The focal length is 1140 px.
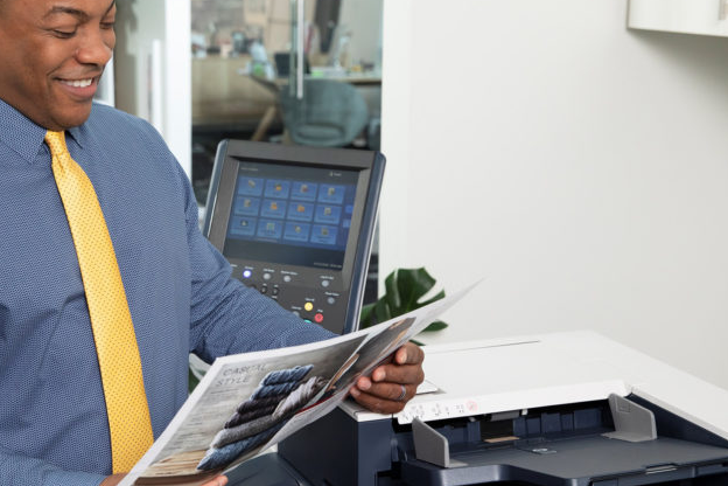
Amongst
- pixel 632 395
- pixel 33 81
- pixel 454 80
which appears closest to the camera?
pixel 33 81

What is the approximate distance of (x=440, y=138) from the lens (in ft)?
8.91

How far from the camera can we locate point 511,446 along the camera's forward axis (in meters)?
1.51

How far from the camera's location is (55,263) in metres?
1.31

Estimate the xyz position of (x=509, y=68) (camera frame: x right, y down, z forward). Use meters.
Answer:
(0.34, -0.41, 2.75)

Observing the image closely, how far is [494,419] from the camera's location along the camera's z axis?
61.9 inches

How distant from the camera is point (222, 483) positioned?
1199 mm

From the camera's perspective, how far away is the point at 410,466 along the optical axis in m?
1.42

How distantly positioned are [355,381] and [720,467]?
0.47 m

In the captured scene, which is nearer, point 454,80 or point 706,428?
point 706,428

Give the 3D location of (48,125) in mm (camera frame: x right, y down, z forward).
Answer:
(-376, -140, 1342)

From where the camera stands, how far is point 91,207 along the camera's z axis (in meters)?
1.36

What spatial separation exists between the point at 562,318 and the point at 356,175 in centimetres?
119

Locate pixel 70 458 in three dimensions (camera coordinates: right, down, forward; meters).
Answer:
(-0.35, 0.26, 1.33)

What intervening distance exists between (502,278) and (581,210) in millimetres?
263

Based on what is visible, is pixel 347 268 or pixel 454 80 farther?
pixel 454 80

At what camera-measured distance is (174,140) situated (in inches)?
122

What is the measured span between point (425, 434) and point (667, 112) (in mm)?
1723

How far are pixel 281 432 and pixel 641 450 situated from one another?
49cm

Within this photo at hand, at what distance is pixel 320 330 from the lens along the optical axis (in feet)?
5.28

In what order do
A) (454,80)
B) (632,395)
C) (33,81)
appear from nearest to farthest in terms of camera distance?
(33,81), (632,395), (454,80)

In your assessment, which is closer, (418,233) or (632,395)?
(632,395)

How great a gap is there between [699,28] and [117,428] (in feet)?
5.74
